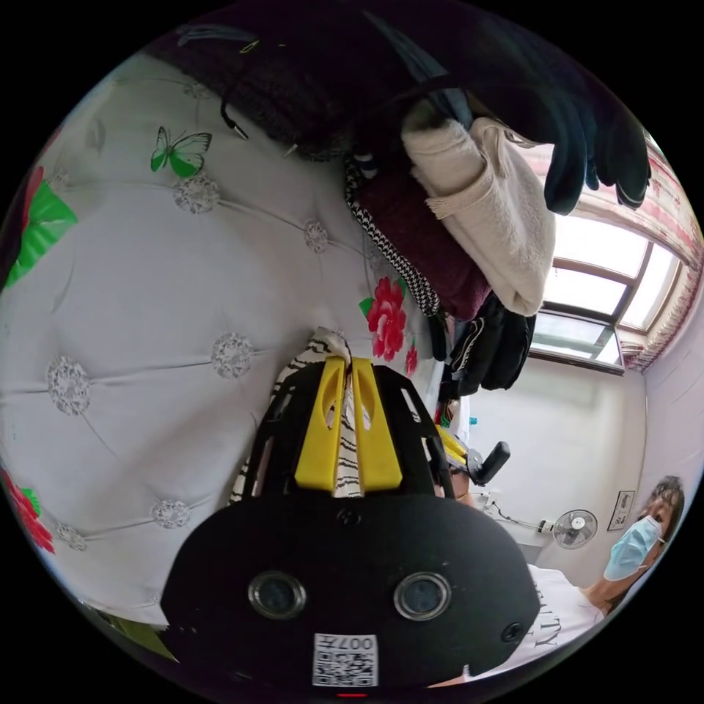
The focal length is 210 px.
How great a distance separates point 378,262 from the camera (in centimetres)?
26.6

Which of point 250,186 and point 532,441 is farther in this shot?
point 532,441

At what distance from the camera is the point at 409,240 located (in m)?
0.185

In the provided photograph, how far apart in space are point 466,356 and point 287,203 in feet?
1.375

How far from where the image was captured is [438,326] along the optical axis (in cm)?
50.6

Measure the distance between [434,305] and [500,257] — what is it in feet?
0.592

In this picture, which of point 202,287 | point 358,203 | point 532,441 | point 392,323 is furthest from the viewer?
point 532,441

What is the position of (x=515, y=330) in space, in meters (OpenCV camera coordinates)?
(0.309, -0.053, 0.323)

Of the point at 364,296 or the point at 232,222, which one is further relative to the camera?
the point at 364,296

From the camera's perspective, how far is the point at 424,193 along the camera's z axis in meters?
0.153

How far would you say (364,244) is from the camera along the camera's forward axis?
23.4 centimetres

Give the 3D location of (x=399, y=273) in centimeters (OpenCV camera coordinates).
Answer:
(7.5, -13.9, 32.1)

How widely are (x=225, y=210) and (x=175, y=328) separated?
0.083 m

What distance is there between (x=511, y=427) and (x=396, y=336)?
6.039 feet

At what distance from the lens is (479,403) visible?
1.680m

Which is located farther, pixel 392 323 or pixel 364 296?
pixel 392 323

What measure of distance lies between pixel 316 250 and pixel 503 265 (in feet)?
0.634

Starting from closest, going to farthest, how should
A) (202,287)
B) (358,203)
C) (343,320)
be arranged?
1. (202,287)
2. (358,203)
3. (343,320)

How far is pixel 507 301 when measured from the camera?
0.752 feet

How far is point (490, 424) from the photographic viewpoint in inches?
61.57

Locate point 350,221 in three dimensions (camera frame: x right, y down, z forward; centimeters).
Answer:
(-0.4, -15.5, 20.6)

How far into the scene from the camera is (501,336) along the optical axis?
1.129ft

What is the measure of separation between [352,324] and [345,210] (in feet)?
0.433
